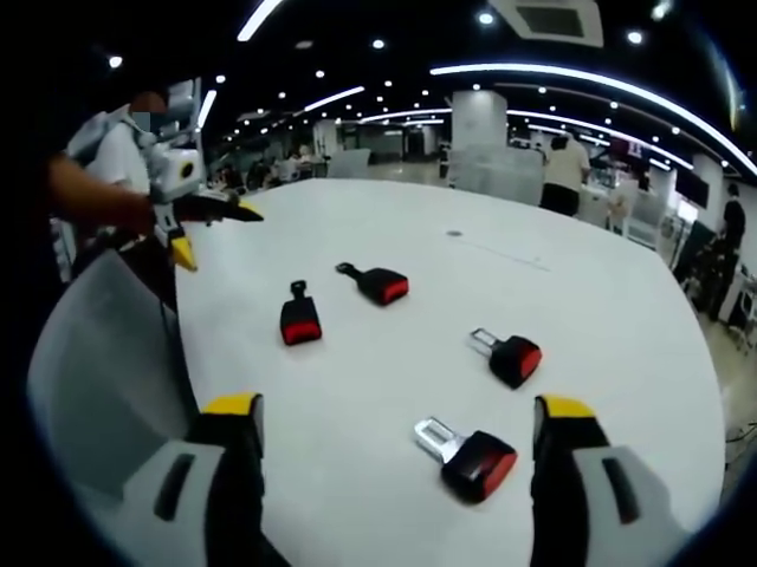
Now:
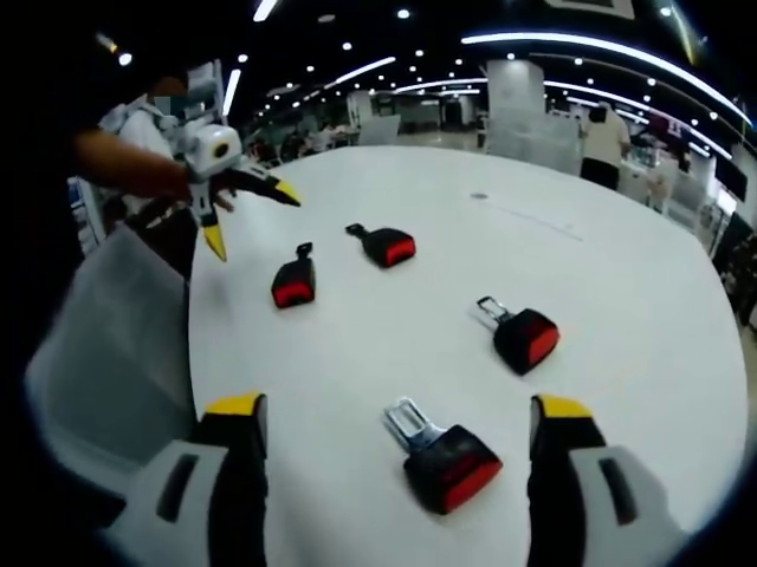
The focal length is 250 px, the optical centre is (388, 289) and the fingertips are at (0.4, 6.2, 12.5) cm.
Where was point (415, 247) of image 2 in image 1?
[408, 286]
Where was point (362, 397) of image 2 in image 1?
[386, 419]
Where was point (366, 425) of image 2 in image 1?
[394, 444]
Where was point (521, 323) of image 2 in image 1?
[510, 347]
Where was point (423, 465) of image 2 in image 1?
[456, 467]
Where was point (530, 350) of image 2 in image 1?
[521, 368]
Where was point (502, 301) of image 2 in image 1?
[492, 331]
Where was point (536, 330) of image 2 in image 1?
[524, 352]
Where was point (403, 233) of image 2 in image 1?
[396, 273]
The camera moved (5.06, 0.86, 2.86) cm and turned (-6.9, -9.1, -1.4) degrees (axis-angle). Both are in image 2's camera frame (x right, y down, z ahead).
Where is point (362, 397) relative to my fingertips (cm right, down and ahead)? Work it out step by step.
Same point in image 1: (386, 419)
Lens distortion: small
With the camera's turn undone = (386, 419) rotated by (6.9, 9.1, 1.4) degrees = (422, 384)
Parallax in x = 422 − 362 = 60 px
Pixels from centre = 422 − 388 = 34 px
Depth = (focal length × move right − pixels from centre × move ahead) / parallax = (250 × 5.06 − 34 × 2.86) / 60 = (1265 − 97.24) / 60 = 1167.76 / 60 = 19.5 cm
Right of the camera ≈ -2.1 cm
Down from the camera ≈ 9.1 cm
Offset = (right, down, depth) − fingertips = (-2.1, 9.1, 19.5) − (0.4, 6.2, 12.5) = (-2.5, 2.9, 7.0) cm
Would the fingertips close on that exact spot? no
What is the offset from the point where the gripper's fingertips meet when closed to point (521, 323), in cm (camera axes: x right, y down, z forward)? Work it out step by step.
Same point in image 1: (510, 347)
Lens distortion: too large to triangulate
Estimated depth ≈ 18.5 cm
Right of the camera ≈ 11.0 cm
Down from the camera ≈ 2.8 cm
Offset = (right, down, depth) − fingertips = (11.0, 2.8, 18.5) − (0.4, 6.2, 12.5) = (10.6, -3.4, 6.0) cm
Would the fingertips close on that exact spot? no
